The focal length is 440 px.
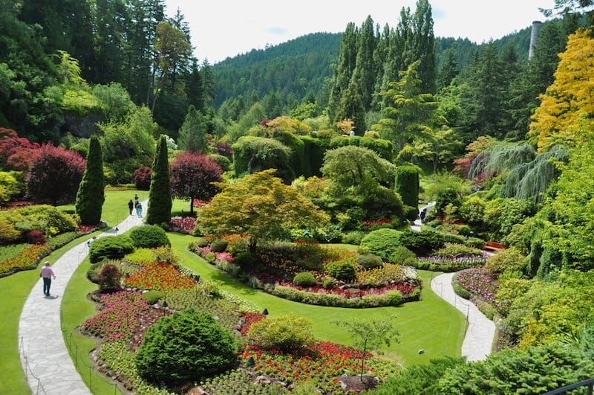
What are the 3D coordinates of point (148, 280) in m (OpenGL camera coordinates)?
(-6.13, -3.44, -18.22)

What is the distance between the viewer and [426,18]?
6034 centimetres

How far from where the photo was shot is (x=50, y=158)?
29.1m

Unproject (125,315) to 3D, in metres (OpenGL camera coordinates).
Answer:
(-5.79, -3.95, -14.83)

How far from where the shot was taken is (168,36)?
61.4m

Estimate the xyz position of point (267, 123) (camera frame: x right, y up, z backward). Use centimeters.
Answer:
(-291, 736, -4362)

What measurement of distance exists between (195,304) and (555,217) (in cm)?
1350

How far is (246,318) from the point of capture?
1535cm

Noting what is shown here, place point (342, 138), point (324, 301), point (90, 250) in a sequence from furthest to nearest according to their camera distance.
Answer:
point (342, 138)
point (90, 250)
point (324, 301)

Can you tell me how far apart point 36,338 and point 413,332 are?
12015mm

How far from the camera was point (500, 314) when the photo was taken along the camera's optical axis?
16641 mm

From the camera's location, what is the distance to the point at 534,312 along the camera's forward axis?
13203mm

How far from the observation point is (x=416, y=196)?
3394 centimetres

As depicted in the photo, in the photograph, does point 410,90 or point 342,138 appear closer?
point 342,138

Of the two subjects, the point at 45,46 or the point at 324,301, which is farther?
the point at 45,46

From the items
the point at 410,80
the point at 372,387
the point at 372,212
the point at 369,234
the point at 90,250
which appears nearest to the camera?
the point at 372,387

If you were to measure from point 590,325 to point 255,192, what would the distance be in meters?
16.3

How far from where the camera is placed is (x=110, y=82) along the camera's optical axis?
5794 cm

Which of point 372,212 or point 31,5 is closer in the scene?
point 372,212

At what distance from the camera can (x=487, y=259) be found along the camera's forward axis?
21969 mm

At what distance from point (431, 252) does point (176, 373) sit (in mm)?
17253

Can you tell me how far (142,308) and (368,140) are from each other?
94.1 ft

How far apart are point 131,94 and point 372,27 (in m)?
36.0
